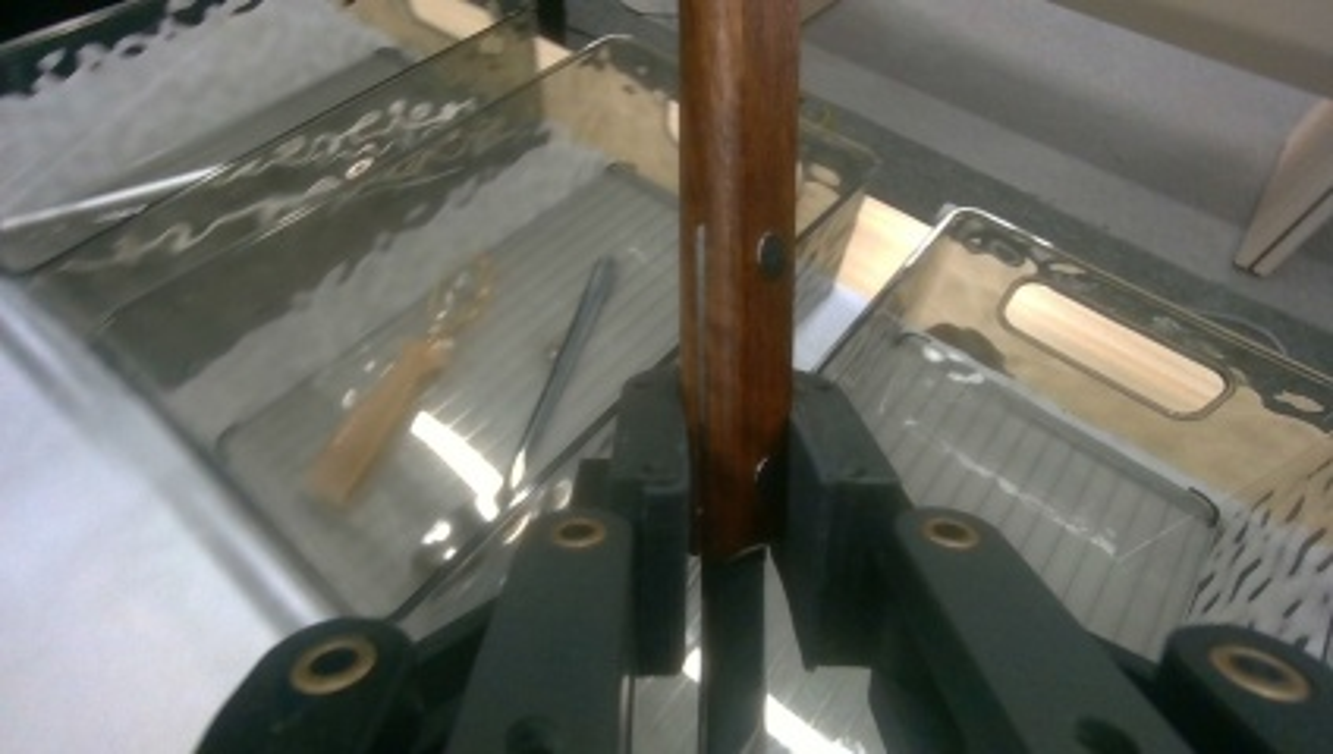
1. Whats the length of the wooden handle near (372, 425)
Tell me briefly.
About 8.0 centimetres, I think.
